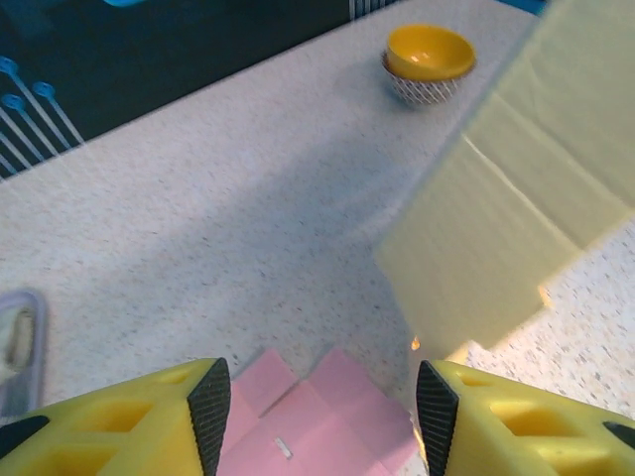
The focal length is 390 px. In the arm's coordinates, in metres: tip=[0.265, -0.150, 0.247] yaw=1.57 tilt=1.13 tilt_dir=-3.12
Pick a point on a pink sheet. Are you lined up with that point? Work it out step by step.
Pink sheet: pixel (337, 431)
Spot straight below the gripper: below the image
Gap right in the image ≈ -0.003 m
Gap up in the image ≈ 0.033 m
Image right, in the arm's axes = (cos(yaw), sin(yaw)) = (cos(1.57), sin(1.57)) = (0.001, 1.000)
Image up, in the arm's axes = (-sin(yaw), cos(yaw)) = (-1.000, 0.001)
Move = gap right · image right + gap up · image up = -0.003 · (0.001, 1.000) + 0.033 · (-1.000, 0.001) = (-0.033, -0.003) m
New position = tip + move = (0.265, -0.150) + (-0.033, -0.003) = (0.232, -0.153) m
Distance to move = √((-0.033)² + (-0.003)²) = 0.033 m
Lined up (within 0.02 m)? 0.033 ≥ 0.02, so no
